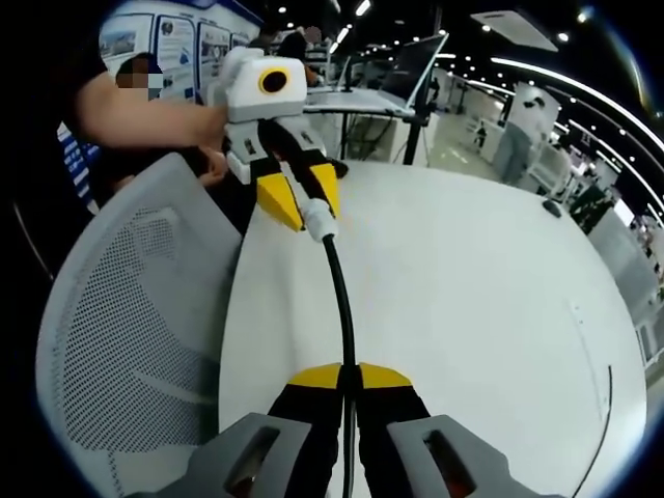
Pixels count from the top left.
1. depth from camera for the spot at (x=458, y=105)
The depth is 157 in.
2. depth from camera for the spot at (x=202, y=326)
The depth is 8 in.
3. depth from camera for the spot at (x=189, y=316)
The depth is 7 in.
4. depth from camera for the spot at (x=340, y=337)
The depth is 8 in.
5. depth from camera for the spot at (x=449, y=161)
The depth is 110 in.
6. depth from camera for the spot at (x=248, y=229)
The depth is 12 in.
